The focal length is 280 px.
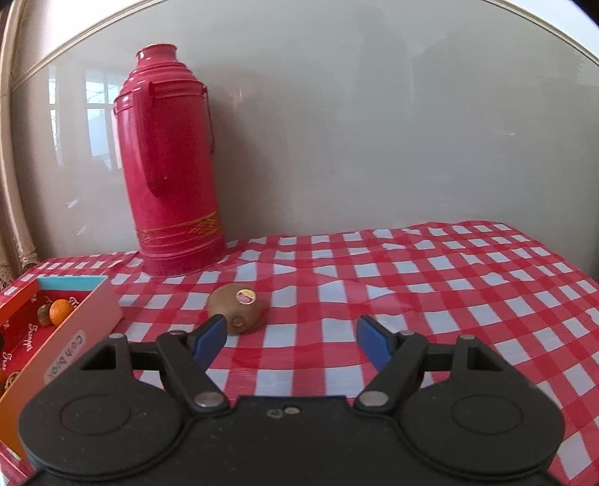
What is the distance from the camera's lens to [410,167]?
46.4 cm

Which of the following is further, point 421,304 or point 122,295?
point 122,295

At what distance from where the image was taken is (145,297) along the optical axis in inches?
13.13

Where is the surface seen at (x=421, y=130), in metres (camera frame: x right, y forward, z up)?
(0.232, 0.436, 0.227)

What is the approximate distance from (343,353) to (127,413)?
203mm

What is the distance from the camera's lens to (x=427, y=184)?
47.4 cm

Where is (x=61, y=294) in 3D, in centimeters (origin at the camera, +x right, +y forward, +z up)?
(-32.6, 28.4, -5.6)

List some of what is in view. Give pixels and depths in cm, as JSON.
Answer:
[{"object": "sticker", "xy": [246, 297], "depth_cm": 25.7}, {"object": "red-and-white checked cloth", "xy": [431, 284], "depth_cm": 30.7}]

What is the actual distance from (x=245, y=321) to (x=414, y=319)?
16.5 centimetres

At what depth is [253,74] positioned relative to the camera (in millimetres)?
407

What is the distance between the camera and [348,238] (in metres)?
0.461

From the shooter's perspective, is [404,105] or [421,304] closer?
[421,304]

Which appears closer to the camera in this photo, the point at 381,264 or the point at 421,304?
the point at 421,304

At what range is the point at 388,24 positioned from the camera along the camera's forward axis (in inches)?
13.97

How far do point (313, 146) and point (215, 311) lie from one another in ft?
1.098

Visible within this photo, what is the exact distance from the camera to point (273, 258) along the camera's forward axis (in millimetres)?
407

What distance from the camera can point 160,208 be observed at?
349mm

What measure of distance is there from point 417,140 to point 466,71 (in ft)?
0.643
